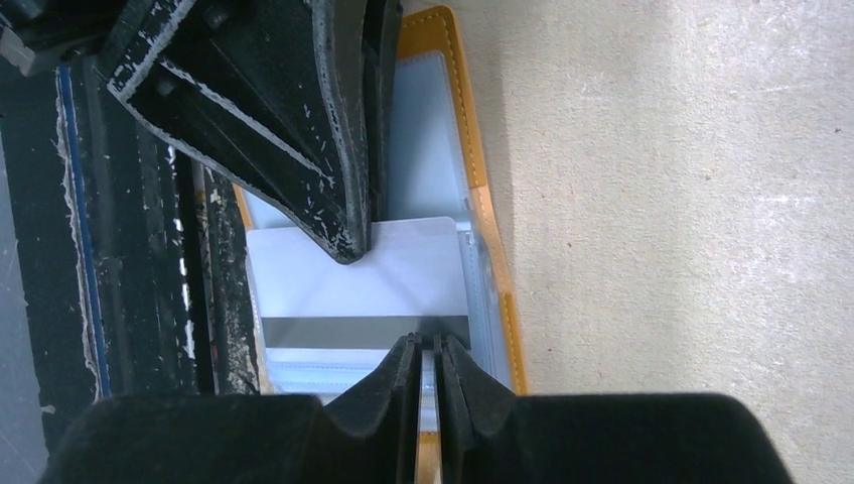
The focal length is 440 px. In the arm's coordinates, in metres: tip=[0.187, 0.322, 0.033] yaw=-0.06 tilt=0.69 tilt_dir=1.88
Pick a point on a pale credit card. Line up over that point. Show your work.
Pale credit card: pixel (374, 266)
Going straight down, the gripper lands at: (434, 319)
Gap right in the image: about -0.023 m
Gap up in the image: about 0.017 m
Image right, in the arm's axes = (cos(yaw), sin(yaw)) = (cos(-0.06), sin(-0.06)) = (0.998, -0.060)
Image up, in the arm's axes = (-sin(yaw), cos(yaw)) = (0.060, 0.998)
Move = gap right * image right + gap up * image up = -0.023 * (0.998, -0.060) + 0.017 * (0.060, 0.998) = (-0.022, 0.018) m
New position = tip + move = (0.187, 0.322) + (-0.022, 0.018) = (0.165, 0.340) m
Length of the move = sqrt((-0.022)^2 + 0.018^2) = 0.028 m
Lined up already (within 0.02 m)? 0.028 >= 0.02, so no
